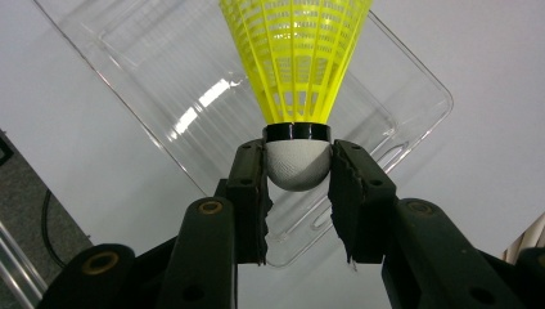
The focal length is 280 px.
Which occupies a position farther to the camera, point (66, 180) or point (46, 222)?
point (46, 222)

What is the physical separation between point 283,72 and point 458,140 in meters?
0.23

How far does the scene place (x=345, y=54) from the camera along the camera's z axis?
0.09 m

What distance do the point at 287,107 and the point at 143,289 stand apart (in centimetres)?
6.4

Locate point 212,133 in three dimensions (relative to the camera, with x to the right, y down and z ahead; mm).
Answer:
(-53, -19, 247)

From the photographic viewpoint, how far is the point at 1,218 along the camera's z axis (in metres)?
0.89

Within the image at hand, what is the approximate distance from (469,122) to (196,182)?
25.1 centimetres

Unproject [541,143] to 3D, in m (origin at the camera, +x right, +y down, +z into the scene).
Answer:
(0.243, -0.010, 0.250)

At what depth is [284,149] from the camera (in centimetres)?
9.4

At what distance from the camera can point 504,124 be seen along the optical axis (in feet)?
0.82

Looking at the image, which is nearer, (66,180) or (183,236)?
(183,236)

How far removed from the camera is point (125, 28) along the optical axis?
9.94 inches

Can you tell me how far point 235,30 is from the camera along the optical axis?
9.1 cm

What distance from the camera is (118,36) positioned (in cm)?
25.2

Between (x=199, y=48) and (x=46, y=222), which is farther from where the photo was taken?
(x=46, y=222)

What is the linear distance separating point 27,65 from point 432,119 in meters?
0.37

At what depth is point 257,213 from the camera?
77 mm

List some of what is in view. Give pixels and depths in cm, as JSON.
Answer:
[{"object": "yellow shuttlecock", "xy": [296, 61], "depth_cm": 8.7}]
